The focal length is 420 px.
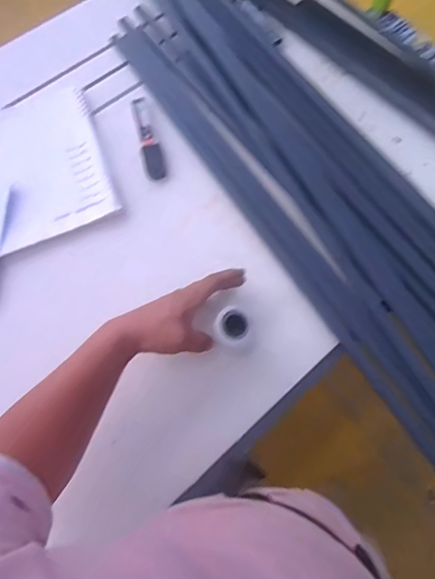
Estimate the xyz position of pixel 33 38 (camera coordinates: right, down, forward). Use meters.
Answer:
(-0.337, -0.463, 0.752)

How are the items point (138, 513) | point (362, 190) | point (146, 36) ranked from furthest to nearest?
point (146, 36), point (362, 190), point (138, 513)

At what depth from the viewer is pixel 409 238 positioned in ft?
1.958

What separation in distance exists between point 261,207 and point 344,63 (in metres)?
0.338

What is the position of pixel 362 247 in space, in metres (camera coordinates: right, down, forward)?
(0.214, -0.063, 0.606)

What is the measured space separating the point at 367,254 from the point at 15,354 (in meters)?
0.515

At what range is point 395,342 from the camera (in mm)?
575

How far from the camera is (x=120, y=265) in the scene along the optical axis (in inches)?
25.20

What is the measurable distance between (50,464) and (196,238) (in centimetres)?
33.6

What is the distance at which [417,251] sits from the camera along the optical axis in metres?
0.593

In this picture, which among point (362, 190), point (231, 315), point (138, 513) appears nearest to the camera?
point (231, 315)

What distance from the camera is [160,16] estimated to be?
2.486ft

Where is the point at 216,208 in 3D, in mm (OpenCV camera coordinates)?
(1, -129, 647)

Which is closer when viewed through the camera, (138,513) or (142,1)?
(138,513)

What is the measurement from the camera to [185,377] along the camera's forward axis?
0.594 m

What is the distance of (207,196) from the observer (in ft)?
2.145

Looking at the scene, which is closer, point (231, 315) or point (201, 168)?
point (231, 315)

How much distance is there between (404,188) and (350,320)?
8.97 inches

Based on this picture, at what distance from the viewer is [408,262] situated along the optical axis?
1.945 feet

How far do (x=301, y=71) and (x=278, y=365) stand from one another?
0.517 metres

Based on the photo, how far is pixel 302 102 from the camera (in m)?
0.686

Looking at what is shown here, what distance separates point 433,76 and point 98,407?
756mm
